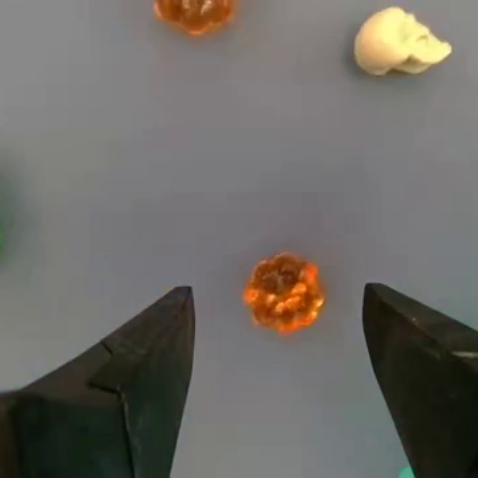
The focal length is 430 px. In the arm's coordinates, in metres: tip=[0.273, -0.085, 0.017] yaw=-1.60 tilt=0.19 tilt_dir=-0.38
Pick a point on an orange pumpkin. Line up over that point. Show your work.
Orange pumpkin: pixel (284, 292)
Where the gripper would land: (266, 288)
Gap right in the picture ≈ 0.005 m
Gap up in the picture ≈ -0.001 m
Picture right, in the arm's axes = (cos(yaw), sin(yaw)) = (cos(-1.60), sin(-1.60)) = (-0.029, -1.000)
Picture up, in the arm's axes = (-sin(yaw), cos(yaw)) = (1.000, -0.029)
Move = gap right × picture right + gap up × picture up = 0.005 × (-0.029, -1.000) + (-0.001) × (1.000, -0.029) = (-0.001, -0.005) m
Goal = tip + move = (0.273, -0.085) + (-0.001, -0.005) = (0.272, -0.090) m
Length of the move = √((-0.001)² + (-0.005)²) = 0.005 m
Lined up to begin with (within 0.02 m)? 0.005 < 0.02, so yes
